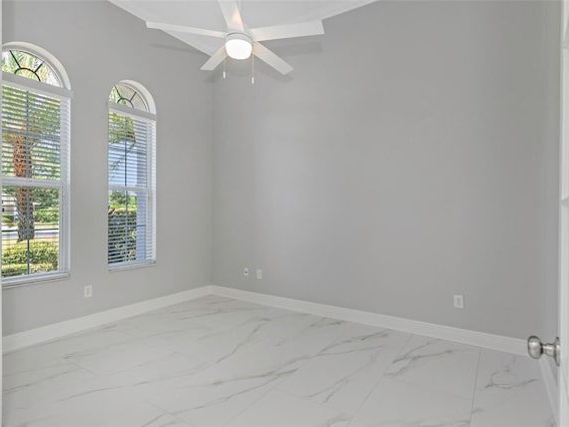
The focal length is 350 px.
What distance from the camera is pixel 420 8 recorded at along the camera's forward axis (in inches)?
130

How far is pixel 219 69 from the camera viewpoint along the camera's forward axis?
4643 mm

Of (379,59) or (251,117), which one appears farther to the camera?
(251,117)

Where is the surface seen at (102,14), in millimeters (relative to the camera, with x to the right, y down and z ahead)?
(-1837, -2010, 3519)

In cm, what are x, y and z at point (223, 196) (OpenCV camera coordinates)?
(-82, -22, 469)

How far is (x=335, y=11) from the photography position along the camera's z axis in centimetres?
375

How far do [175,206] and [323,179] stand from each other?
189 cm

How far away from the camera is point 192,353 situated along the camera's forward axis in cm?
288

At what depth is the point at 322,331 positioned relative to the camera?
341 cm

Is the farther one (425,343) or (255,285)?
(255,285)

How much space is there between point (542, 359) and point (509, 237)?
961 millimetres

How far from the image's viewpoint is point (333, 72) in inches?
149

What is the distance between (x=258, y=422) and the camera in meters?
1.96

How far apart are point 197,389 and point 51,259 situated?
2026 millimetres

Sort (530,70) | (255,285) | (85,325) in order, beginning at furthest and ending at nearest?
(255,285) → (85,325) → (530,70)

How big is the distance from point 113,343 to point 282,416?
1.83 m

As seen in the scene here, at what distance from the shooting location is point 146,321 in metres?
3.66

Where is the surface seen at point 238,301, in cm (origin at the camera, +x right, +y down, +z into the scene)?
(-58, 111, 442)

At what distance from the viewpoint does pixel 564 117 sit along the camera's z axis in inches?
31.9

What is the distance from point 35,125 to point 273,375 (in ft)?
9.75

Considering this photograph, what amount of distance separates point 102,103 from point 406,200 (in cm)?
321

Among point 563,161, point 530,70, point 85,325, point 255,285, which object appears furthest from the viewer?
point 255,285
